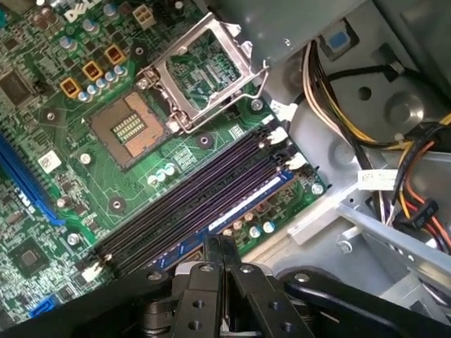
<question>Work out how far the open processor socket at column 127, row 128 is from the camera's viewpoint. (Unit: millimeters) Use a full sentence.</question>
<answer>The open processor socket at column 127, row 128 is at a depth of 219 millimeters.</answer>
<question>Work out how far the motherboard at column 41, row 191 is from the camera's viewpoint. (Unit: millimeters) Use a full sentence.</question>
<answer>The motherboard at column 41, row 191 is at a depth of 214 millimeters.</answer>
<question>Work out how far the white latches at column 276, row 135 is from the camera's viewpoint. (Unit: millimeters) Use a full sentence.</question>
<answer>The white latches at column 276, row 135 is at a depth of 203 millimeters.</answer>
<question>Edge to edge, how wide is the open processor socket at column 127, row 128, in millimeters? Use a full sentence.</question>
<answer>Edge to edge, the open processor socket at column 127, row 128 spans 38 millimeters.</answer>
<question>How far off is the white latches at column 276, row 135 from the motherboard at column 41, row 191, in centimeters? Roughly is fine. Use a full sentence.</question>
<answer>Measured point to point, the motherboard at column 41, row 191 and the white latches at column 276, row 135 are 16 centimeters apart.</answer>
